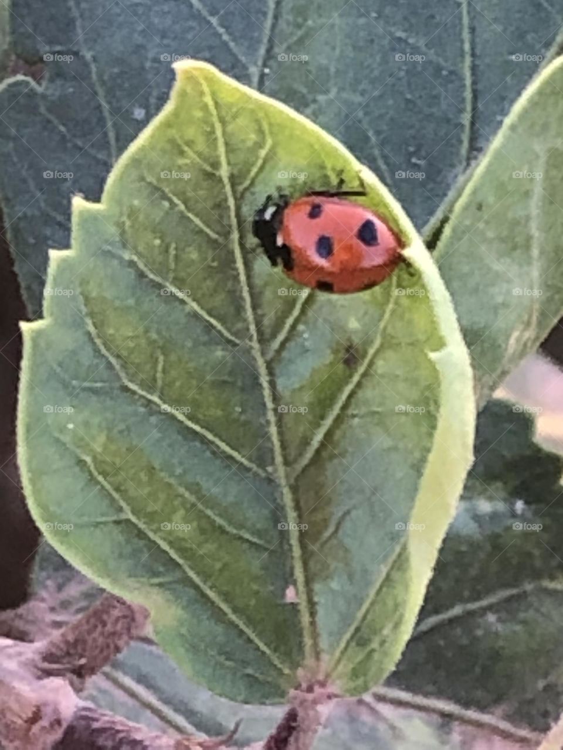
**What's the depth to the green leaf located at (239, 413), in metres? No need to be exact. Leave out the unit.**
0.07

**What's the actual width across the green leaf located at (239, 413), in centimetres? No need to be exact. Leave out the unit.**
2

